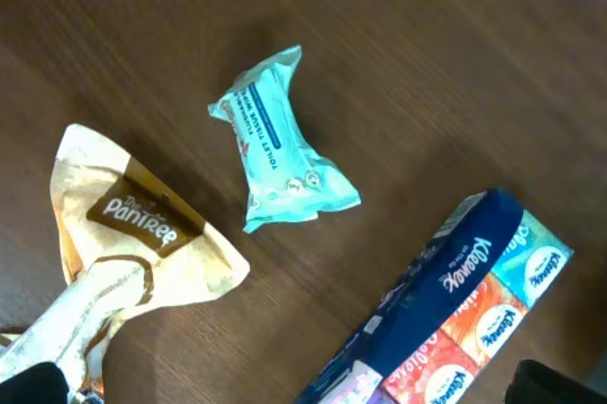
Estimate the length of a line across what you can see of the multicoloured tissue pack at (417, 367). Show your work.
Physical size ≈ 7.8 cm
Opposite edges: (364, 322), (457, 401)
Apparent size = √((457 - 364)² + (401 - 322)²) = 122 px
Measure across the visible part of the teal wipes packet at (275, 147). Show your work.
Physical size ≈ 11.0 cm
Opposite edges: (246, 72), (304, 220)
Apparent size = √((304 - 246)² + (220 - 72)²) = 159 px
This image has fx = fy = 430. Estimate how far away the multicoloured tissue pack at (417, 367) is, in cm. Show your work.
Distance from the camera = focal length × physical size / apparent size = 430 × 7.8 / 122 = 27.5 cm
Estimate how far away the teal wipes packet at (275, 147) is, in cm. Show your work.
Distance from the camera = focal length × physical size / apparent size = 430 × 11.0 / 159 = 29.7 cm
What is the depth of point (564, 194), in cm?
36.5
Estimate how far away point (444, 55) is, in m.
0.362
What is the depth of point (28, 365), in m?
0.250
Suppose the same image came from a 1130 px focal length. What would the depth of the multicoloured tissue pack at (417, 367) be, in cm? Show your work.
Distance from the camera = focal length × physical size / apparent size = 1130 × 7.8 / 122 = 72.2 cm
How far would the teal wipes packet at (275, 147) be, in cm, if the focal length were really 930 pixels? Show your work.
Distance from the camera = focal length × physical size / apparent size = 930 × 11.0 / 159 = 64.3 cm
